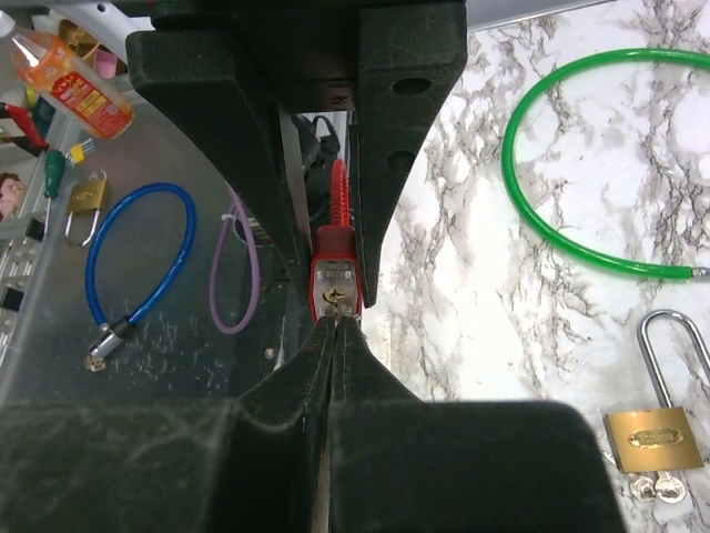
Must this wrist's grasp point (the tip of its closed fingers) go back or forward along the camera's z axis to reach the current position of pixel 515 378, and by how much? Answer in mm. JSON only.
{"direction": "forward", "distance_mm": 253}

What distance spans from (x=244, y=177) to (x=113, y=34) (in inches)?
11.39

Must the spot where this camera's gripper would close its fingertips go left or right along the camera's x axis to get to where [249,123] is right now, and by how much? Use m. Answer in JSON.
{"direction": "left", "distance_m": 0.019}

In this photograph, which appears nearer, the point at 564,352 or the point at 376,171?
the point at 376,171

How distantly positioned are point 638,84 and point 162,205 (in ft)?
2.032

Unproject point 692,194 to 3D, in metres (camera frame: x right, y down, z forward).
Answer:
(0.322, -0.071, 0.413)

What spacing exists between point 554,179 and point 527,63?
16.9 centimetres

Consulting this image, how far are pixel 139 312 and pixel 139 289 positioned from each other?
0.142 ft

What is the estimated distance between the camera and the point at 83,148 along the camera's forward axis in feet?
2.417

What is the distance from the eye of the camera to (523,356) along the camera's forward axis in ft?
1.334

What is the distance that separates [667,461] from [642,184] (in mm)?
257

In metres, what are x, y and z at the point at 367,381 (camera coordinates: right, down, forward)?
(0.002, 0.023, 0.089)

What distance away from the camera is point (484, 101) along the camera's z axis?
1.729ft

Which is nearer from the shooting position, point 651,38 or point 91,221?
point 651,38

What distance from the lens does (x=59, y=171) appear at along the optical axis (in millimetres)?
719

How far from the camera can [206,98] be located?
88 mm

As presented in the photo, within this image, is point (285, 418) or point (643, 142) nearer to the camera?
point (285, 418)

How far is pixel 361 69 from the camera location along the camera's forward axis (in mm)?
82

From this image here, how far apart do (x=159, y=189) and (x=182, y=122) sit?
60.3 centimetres

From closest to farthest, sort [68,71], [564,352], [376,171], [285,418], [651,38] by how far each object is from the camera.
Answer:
1. [285,418]
2. [376,171]
3. [564,352]
4. [651,38]
5. [68,71]

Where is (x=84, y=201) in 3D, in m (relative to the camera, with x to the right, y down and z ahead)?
(-0.425, -0.105, 0.671)

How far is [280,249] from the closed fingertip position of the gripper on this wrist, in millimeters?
33

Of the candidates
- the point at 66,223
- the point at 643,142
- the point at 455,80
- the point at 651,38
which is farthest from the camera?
the point at 66,223

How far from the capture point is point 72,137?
76.4 cm

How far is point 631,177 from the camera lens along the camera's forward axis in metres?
0.438

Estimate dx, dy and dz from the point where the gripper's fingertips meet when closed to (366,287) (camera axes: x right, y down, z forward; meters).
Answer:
(0.009, -0.013, 0.019)

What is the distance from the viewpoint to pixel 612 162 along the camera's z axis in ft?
1.474
